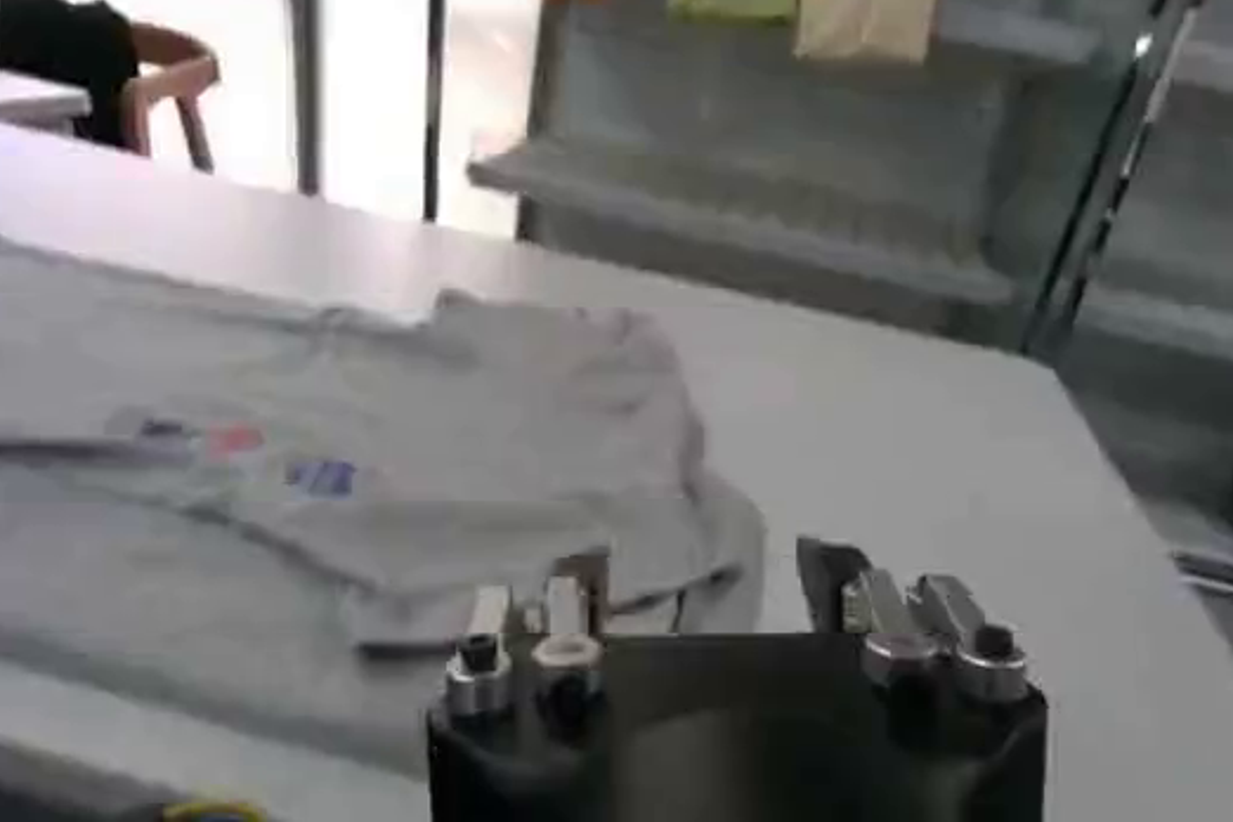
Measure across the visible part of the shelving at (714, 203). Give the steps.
True size: about 86.3 cm
Opposite edges: (496, 154), (987, 265)
Size in pixels = sqrt((987 - 496)^2 + (265 - 154)^2) = 503 px
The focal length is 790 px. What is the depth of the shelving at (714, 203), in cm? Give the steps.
Distance from the camera = focal length * true size / size in pixels = 790 * 86.3 / 503 = 135.5 cm
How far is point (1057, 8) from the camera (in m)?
1.336
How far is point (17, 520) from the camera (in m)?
0.333
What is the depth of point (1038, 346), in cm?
114.1
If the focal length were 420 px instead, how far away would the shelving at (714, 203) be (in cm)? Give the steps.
Distance from the camera = focal length * true size / size in pixels = 420 * 86.3 / 503 = 72.1 cm
